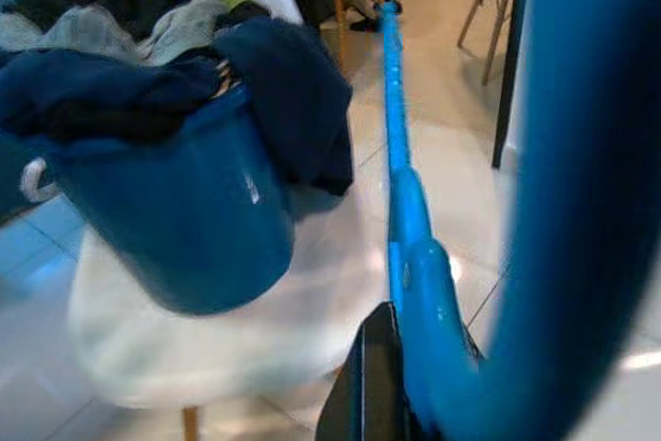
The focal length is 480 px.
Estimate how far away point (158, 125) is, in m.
0.365
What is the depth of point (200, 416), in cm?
91.9
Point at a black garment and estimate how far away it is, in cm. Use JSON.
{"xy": [300, 91], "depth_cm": 44.7}
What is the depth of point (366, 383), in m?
0.074
